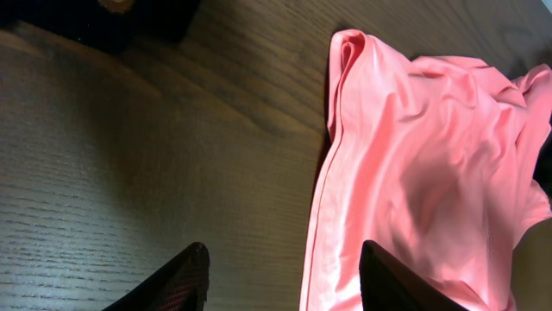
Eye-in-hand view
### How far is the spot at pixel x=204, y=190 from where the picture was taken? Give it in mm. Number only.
202

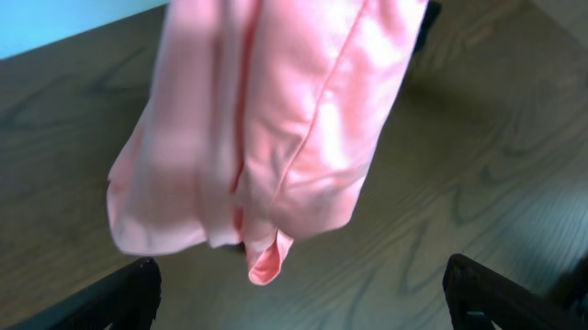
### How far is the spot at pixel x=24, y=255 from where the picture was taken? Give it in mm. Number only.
329

